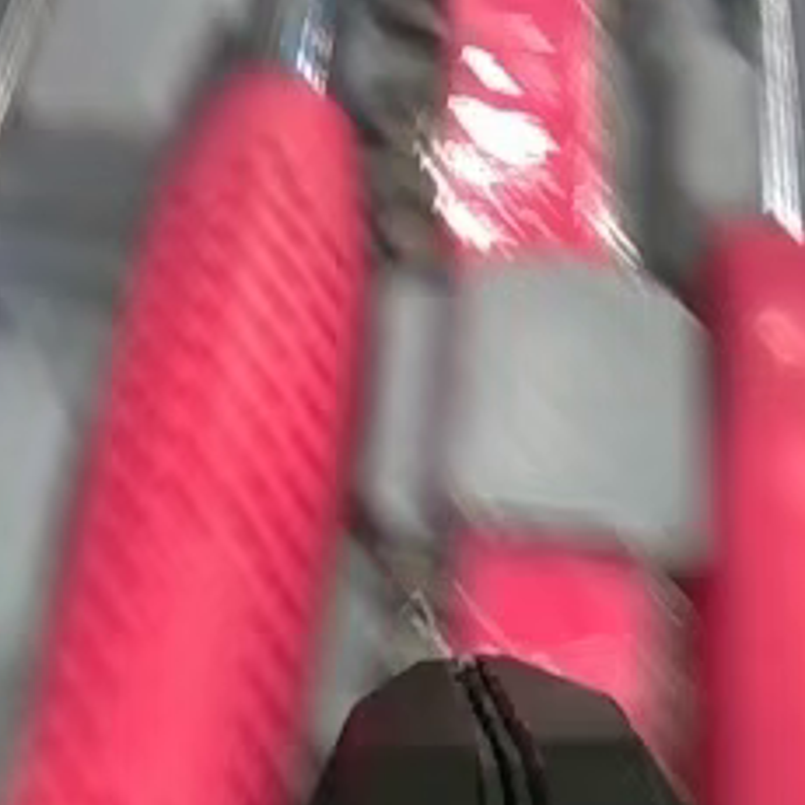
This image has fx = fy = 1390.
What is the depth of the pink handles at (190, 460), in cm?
11.6
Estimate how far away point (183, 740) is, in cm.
10.1
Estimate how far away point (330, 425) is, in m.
0.120
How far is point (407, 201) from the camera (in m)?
0.141
